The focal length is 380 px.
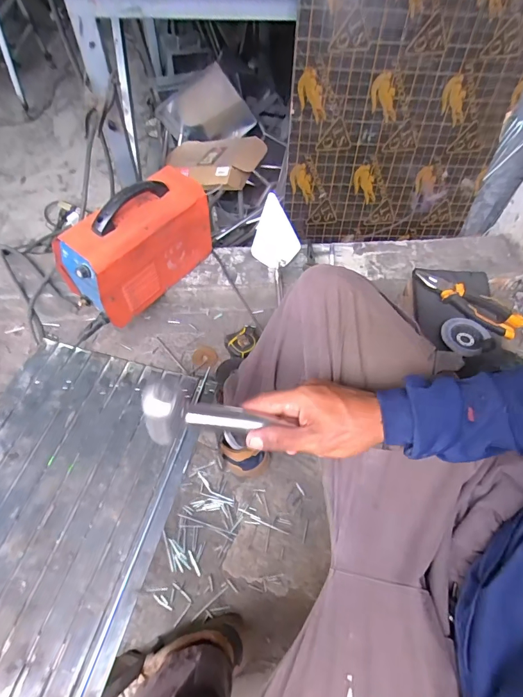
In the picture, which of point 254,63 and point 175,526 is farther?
point 254,63

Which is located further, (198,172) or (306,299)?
(198,172)

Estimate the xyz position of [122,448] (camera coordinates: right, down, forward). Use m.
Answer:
(-0.164, 0.118, 0.449)

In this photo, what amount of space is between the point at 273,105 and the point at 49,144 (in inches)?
43.77

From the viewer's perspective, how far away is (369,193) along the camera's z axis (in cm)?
106.7

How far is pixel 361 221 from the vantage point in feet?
3.68

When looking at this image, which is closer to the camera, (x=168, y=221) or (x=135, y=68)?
(x=168, y=221)

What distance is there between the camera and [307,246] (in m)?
1.03

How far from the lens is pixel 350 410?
34.9cm

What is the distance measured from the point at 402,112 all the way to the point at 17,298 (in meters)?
1.03

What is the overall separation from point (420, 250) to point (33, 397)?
99.9 centimetres

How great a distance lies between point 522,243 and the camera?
103.2 cm

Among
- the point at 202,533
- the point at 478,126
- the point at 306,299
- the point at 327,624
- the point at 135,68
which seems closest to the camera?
the point at 327,624

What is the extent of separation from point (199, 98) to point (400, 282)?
106.8cm

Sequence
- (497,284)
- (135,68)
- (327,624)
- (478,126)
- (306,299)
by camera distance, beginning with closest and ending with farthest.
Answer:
(327,624), (306,299), (478,126), (497,284), (135,68)

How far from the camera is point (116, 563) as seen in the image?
0.39m

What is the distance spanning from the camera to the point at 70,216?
1573mm

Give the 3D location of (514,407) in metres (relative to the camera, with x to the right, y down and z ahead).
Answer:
(0.226, 0.052, 0.341)

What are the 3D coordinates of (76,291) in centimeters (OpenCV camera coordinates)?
(-43.2, -13.4, 89.1)

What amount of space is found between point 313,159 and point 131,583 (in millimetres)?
983

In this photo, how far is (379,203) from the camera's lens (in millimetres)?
1088

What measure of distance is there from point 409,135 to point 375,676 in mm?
1069

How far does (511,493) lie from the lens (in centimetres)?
37.3
